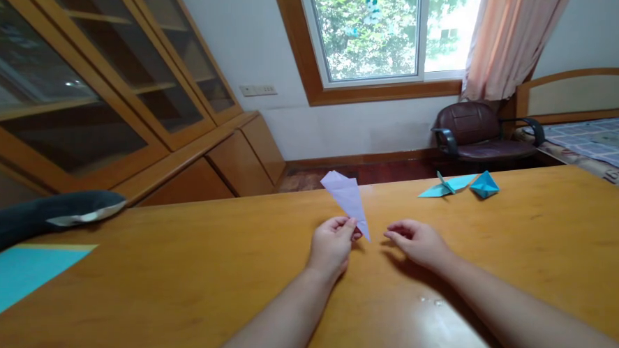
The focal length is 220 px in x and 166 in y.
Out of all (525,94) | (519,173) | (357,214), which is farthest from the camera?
(525,94)

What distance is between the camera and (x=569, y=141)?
0.976 meters

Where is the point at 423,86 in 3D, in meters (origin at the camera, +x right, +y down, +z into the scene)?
(0.827, -0.859, 1.410)

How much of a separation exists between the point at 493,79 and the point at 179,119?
2355 mm

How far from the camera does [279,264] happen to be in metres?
0.457

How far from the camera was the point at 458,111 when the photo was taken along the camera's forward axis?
1.406 m

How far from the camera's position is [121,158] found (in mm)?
1066

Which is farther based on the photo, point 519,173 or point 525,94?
point 525,94

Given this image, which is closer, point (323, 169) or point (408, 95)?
point (408, 95)

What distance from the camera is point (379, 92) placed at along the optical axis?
4.922 feet

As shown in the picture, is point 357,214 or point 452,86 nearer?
point 357,214

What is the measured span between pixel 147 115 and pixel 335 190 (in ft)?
3.292

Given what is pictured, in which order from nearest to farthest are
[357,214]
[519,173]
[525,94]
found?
[357,214] < [519,173] < [525,94]

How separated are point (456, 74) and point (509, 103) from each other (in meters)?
0.513

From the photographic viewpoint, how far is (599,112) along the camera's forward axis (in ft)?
3.554

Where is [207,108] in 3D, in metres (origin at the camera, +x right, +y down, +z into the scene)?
(-0.549, -0.496, 1.424)

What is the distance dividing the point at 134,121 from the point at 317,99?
3.312ft

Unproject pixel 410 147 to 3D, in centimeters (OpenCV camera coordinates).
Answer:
(89.6, -31.6, 178.8)

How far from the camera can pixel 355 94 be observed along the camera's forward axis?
1.523 m

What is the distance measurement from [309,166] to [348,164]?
35.9 cm

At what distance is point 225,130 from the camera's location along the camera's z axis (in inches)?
55.68

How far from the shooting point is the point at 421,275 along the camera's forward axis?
1.130ft

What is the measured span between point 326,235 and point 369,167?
158.9 centimetres
